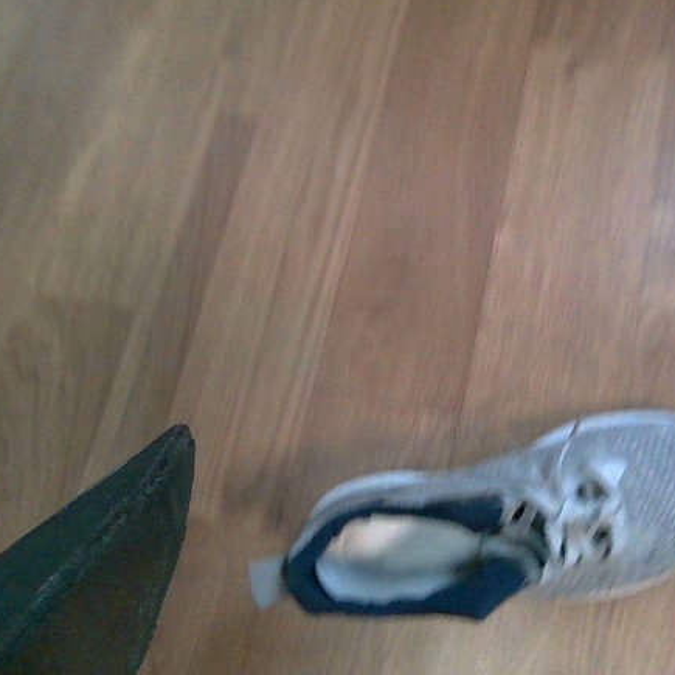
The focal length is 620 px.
The sneaker at 595,512 is to the right of the end effector, true? Yes
In the gripper's own coordinates, how far up or down is the sneaker at 595,512 from its approach axis, in m? Number only. Use signs: + is down. +0.202
Tell me how far into the scene the sneaker at 595,512 sits, measured from the camera. (Unit: m) Number only. 0.346
